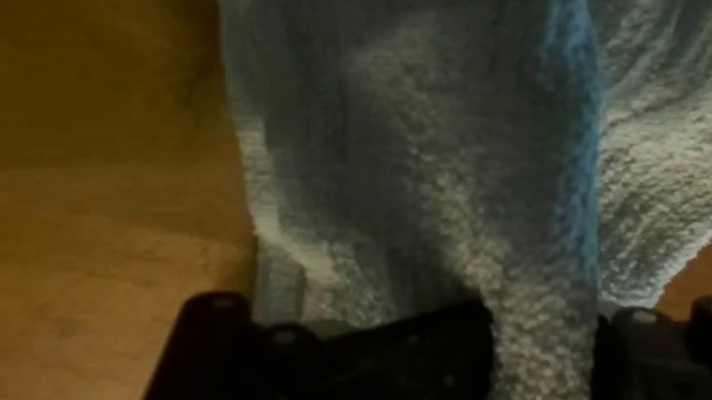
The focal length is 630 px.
(1) For my depth test, please say which of the point at (330,345) and the point at (206,9) is the farther object.
Solution: It's the point at (206,9).
(2) From the camera, how far is the white towel at (404,110)?
Solution: The camera is 12.6 cm from the white towel at (404,110).
(3) For the point at (392,225) and the point at (632,112), which is farther from the camera?
Solution: The point at (632,112) is the more distant one.
(4) Seen from the camera, which is farther off, the point at (69,175) or the point at (613,316)?
Solution: The point at (69,175).
(5) What's the camera's distance to the point at (367,308)?
Solution: That's 14.1 cm.
(6) What is the direct line distance between the point at (69,175) and the white towel at (404,110)?
Solution: Straight line: 8.9 cm.
(7) What is the true 3D distance from the point at (392,225) to the point at (632,112)?
Solution: About 7.3 cm apart.
